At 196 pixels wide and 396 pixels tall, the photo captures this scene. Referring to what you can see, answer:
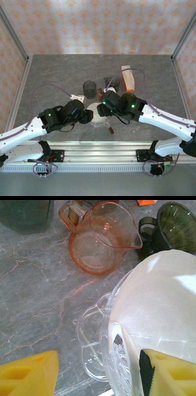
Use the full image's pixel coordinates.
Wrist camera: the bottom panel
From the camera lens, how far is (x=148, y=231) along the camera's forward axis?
311 mm

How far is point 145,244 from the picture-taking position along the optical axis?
0.33 m

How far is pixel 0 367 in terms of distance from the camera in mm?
70

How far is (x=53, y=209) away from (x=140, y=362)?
0.30m

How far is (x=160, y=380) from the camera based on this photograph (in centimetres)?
6.3

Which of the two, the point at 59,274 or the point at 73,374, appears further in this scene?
the point at 59,274

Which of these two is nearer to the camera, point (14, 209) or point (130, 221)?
point (14, 209)

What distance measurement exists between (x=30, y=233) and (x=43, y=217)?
4.0 cm

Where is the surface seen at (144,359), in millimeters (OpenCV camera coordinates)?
(24, 32, 83)

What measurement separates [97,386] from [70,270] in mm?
200

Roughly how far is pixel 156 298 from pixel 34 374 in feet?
0.33

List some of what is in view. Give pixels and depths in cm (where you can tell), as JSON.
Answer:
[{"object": "white paper coffee filter", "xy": [168, 302], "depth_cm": 13.0}, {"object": "bench", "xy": [21, 281], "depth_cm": 25.0}, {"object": "clear glass dripper", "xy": [109, 364]}]

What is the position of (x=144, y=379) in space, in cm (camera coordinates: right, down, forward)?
(2.5, 4.3, 8.4)

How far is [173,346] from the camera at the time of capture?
13.8cm

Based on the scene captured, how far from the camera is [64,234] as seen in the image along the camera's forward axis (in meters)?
0.29

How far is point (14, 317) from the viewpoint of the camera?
237mm

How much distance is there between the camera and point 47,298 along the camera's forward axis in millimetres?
260

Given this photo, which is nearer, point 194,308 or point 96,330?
point 194,308
